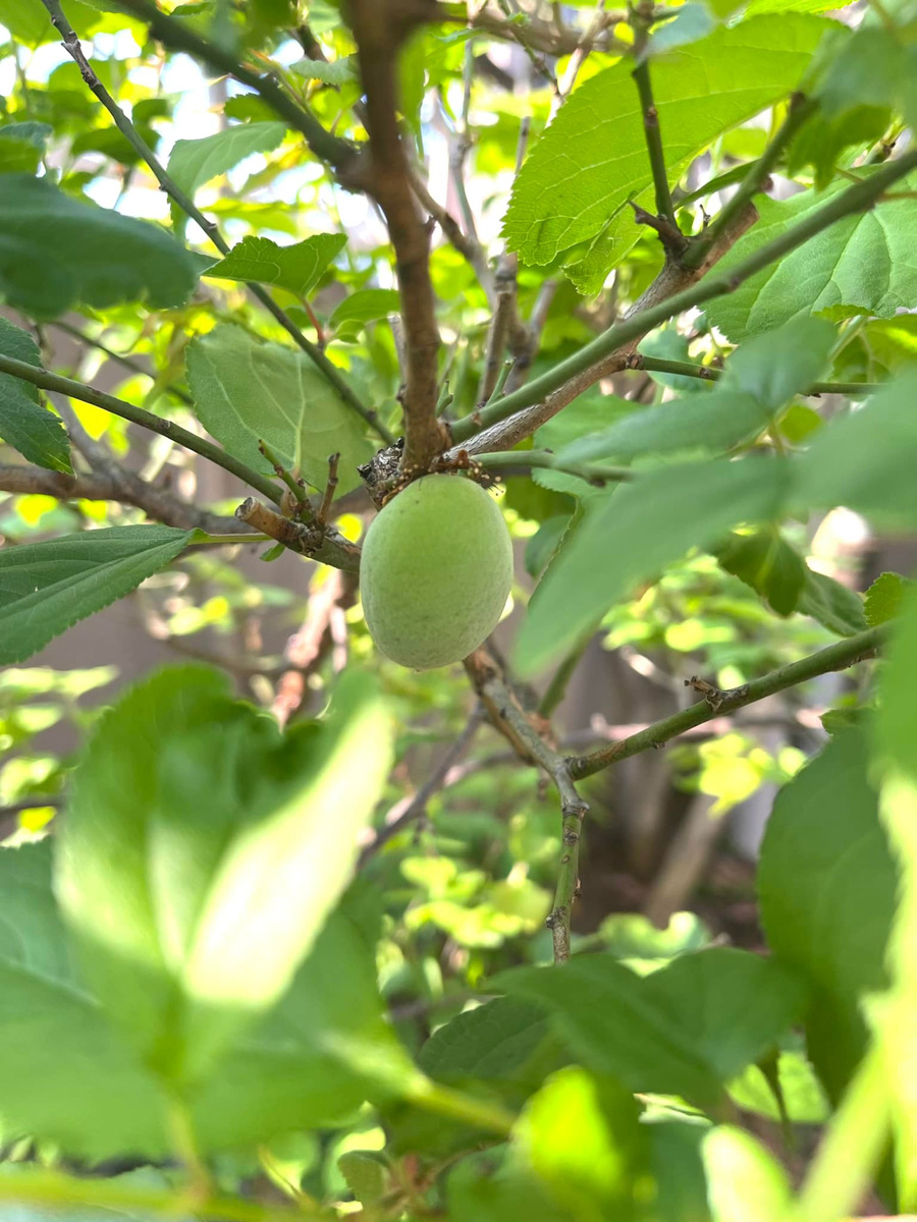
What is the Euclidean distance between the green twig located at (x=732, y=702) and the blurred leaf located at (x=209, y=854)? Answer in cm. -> Straight line: 9.9 cm.
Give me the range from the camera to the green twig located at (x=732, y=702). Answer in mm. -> The green twig located at (x=732, y=702) sits about 208 mm away.
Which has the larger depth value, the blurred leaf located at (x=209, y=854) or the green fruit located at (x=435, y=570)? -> It would be the green fruit.
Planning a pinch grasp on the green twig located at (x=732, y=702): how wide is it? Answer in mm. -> Probably around 3 mm.
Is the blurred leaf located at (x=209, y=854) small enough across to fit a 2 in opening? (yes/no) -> yes
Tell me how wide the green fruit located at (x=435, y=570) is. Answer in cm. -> 2.6 cm
